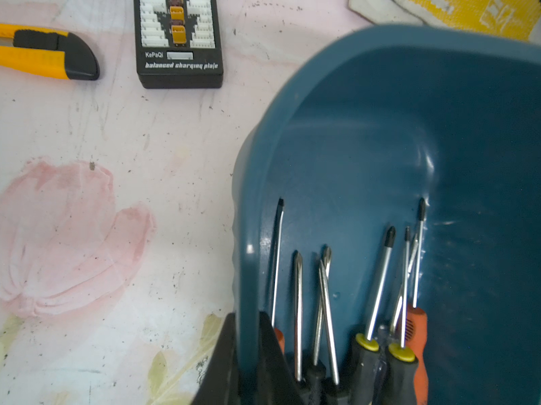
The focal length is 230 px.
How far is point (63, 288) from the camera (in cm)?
16.4
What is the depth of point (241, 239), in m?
0.067
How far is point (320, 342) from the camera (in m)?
0.156
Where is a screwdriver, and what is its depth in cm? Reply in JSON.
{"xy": [398, 391], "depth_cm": 14.6}
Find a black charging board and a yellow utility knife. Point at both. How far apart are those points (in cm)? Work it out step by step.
Black charging board: pixel (164, 72), depth ≈ 18.3 cm
Yellow utility knife: pixel (46, 52), depth ≈ 17.2 cm
Gap in the image plane ≈ 8.6 cm
Depth gap = 18.3 - 17.2 = 1.1 cm
Straight-line distance = √(gap in the image plane² + depth gap²) = √(8.6² + 1.1²) = 8.7 cm
